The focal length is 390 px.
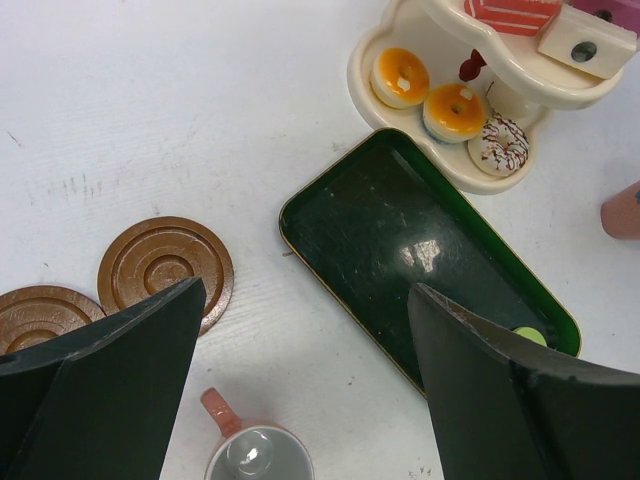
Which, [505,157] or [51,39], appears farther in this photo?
[505,157]

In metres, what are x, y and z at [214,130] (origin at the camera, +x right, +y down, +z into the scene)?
(-0.101, -0.111, 0.382)

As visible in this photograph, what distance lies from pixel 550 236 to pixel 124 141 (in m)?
0.472

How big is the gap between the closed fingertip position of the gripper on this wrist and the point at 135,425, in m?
0.072

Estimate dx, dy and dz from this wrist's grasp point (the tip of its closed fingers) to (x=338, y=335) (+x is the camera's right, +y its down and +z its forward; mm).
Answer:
(24, 67, 215)

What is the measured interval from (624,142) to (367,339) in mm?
475

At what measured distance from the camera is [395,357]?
0.367 meters

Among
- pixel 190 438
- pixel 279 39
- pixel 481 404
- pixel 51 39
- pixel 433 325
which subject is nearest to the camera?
pixel 481 404

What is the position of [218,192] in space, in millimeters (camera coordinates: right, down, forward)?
(-93, -49, 368)

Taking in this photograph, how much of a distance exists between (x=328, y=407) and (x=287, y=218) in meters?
0.175

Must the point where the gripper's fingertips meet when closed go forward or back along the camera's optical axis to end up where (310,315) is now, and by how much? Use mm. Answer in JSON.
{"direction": "forward", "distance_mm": 213}

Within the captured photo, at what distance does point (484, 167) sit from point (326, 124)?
183 mm

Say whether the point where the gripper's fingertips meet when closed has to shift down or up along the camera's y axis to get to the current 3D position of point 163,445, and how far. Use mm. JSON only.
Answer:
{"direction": "down", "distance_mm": 42}

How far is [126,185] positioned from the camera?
0.347m

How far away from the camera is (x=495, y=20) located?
32.2 cm

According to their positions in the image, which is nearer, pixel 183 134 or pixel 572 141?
pixel 183 134

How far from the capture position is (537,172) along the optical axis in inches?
19.00

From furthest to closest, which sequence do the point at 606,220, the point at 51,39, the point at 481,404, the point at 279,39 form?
1. the point at 606,220
2. the point at 279,39
3. the point at 51,39
4. the point at 481,404

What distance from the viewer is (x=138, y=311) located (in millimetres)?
107

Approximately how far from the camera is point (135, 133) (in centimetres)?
36.1

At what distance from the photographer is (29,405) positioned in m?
0.061

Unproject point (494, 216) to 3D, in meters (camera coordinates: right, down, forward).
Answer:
(0.202, -0.032, 0.448)

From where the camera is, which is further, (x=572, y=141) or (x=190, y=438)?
(x=572, y=141)

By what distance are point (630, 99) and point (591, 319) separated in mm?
350

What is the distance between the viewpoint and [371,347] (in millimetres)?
370

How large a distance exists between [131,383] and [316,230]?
0.296m

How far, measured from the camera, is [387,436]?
35.4 cm
